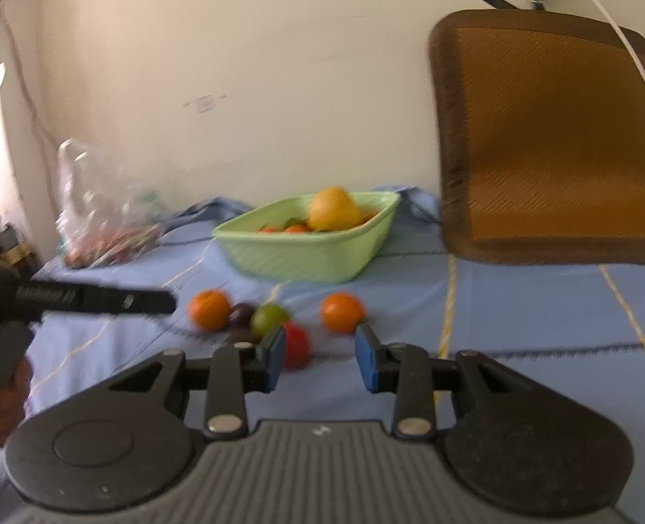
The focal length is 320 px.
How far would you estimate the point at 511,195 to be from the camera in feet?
1.114

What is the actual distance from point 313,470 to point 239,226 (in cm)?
34.0

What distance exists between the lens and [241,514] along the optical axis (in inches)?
1.38

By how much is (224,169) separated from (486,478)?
51.9 cm

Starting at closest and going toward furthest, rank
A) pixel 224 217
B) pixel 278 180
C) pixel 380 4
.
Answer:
pixel 380 4
pixel 278 180
pixel 224 217

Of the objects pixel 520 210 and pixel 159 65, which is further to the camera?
pixel 159 65

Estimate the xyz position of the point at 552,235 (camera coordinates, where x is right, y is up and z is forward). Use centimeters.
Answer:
(24.4, 2.6, 27.6)

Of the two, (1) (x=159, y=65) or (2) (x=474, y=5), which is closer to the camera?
(2) (x=474, y=5)

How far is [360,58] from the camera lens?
0.346 metres

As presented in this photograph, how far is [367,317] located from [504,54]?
1.074 ft

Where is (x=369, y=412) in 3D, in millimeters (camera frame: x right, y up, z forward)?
(25, -80, 157)

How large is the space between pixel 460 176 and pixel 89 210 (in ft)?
1.874

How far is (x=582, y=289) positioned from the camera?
7.87 inches

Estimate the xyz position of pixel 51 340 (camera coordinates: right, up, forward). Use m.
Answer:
(-0.308, -0.092, 0.260)

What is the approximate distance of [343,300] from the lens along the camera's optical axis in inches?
8.64

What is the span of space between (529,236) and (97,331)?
458mm

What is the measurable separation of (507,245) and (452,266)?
6.6cm

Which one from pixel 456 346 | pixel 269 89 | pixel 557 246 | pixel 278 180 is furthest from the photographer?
pixel 278 180

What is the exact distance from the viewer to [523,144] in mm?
313

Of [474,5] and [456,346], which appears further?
[474,5]

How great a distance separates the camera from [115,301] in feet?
0.505

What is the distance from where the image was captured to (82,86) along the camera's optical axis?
0.479 m

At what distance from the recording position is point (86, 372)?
21.0 centimetres
